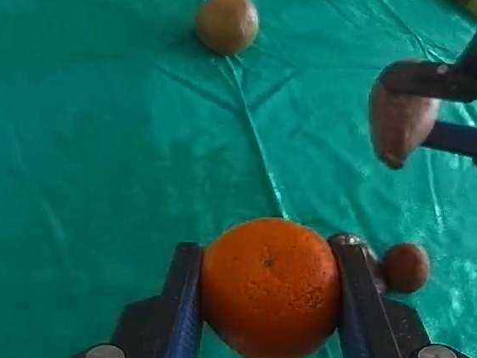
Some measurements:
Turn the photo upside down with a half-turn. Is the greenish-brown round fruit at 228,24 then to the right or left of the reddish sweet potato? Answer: right
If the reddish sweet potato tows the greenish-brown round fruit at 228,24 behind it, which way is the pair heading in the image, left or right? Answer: right
